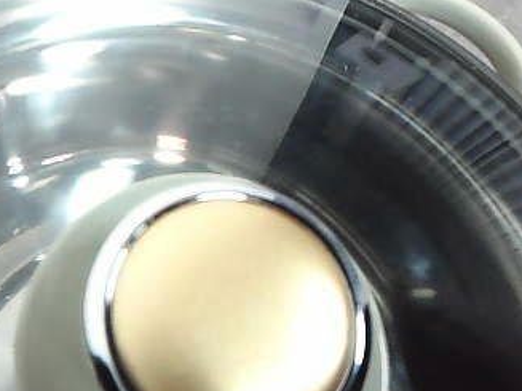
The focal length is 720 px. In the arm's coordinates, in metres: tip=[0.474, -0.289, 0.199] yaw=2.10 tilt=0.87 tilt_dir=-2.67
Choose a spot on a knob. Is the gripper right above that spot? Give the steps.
Knob: pixel (216, 351)
Where the gripper would land: (155, 299)
Gap right in the image ≈ 0.009 m
Gap up in the image ≈ -0.013 m
Image right, in the arm's axes = (cos(yaw), sin(yaw)) = (cos(2.10), sin(2.10)) = (-0.505, 0.863)
Image up, in the arm's axes = (-sin(yaw), cos(yaw)) = (-0.863, -0.505)
Move = gap right × image right + gap up × image up = 0.009 × (-0.505, 0.863) + (-0.013) × (-0.863, -0.505) = (0.007, 0.014) m
New position = tip + move = (0.474, -0.289) + (0.007, 0.014) = (0.481, -0.275) m
Length of the move = √(0.007² + 0.014²) = 0.016 m
Lined up (within 0.02 m)? 0.016 < 0.02, so yes
